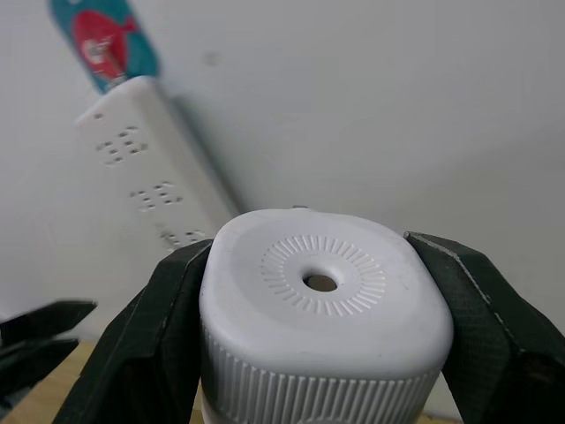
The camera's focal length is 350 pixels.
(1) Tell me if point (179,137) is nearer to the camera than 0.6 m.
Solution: yes
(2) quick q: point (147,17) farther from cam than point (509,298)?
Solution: yes
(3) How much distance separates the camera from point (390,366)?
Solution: Point (390,366) is at a depth of 0.061 m.
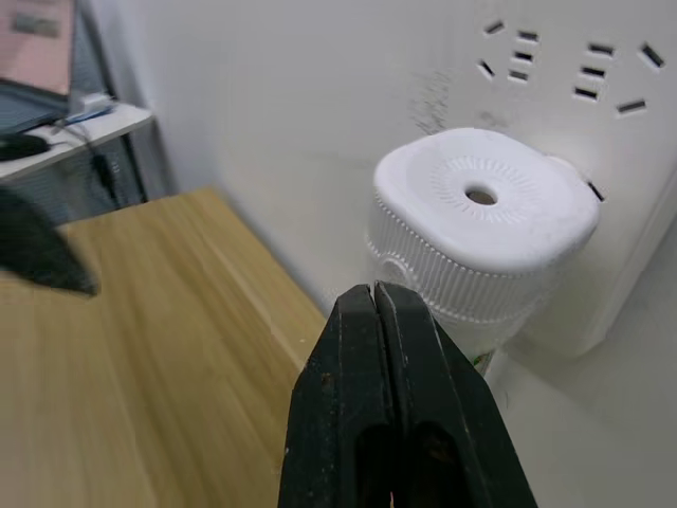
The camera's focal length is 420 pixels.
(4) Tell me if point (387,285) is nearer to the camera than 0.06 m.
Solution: no
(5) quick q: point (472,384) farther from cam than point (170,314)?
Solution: no
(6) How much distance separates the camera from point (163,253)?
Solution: Point (163,253) is at a depth of 0.538 m.
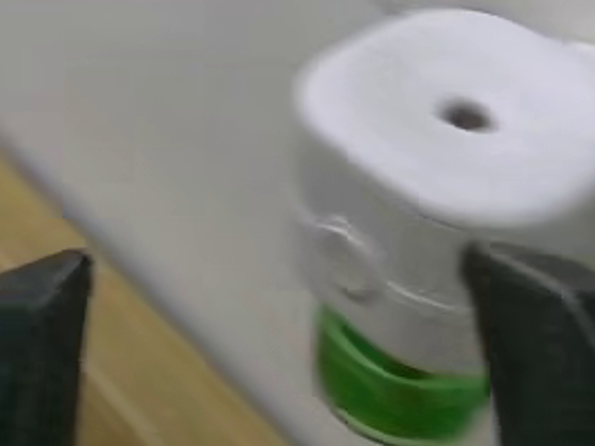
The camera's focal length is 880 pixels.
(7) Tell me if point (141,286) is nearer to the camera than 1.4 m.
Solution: yes
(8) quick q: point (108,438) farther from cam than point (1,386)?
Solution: yes
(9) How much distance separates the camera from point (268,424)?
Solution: Point (268,424) is at a depth of 0.472 m.
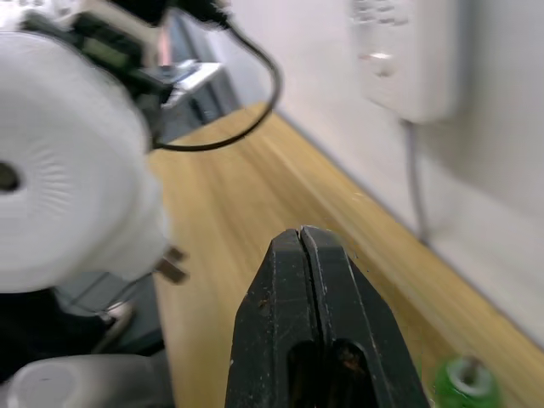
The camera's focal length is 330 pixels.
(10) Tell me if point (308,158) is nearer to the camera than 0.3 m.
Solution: no
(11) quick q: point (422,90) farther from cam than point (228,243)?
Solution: no
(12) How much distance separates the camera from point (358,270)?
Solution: Point (358,270) is at a depth of 0.074 m.
